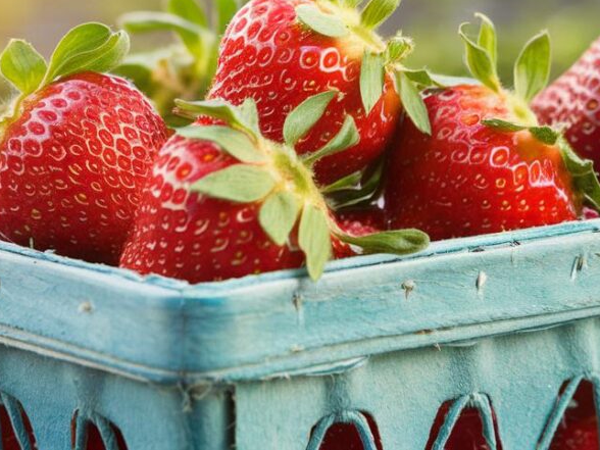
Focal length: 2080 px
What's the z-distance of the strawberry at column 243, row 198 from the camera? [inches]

Depth: 11.1in.

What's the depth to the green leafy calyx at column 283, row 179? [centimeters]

Looks like 28.9cm.

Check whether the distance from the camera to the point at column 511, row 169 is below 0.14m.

No

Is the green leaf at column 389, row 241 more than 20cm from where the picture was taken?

Yes

